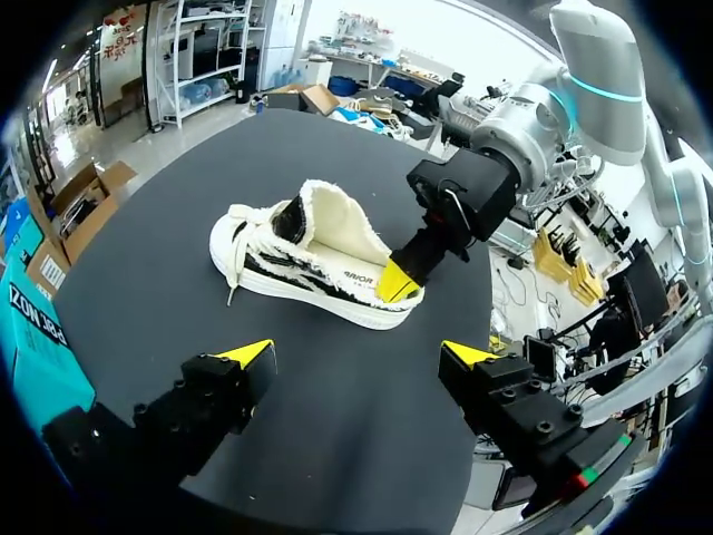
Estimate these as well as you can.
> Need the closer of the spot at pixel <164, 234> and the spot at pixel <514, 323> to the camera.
the spot at pixel <164, 234>
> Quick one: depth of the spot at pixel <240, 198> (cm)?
33.9 cm
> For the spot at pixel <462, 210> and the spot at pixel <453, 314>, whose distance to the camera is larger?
the spot at pixel <453, 314>
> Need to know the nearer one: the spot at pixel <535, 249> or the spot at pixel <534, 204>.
the spot at pixel <534, 204>
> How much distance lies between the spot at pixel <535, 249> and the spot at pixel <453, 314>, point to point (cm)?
211.0 cm
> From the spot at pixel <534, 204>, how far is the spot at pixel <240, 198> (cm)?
199.4 cm
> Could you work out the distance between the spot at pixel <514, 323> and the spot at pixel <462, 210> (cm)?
153.6 cm
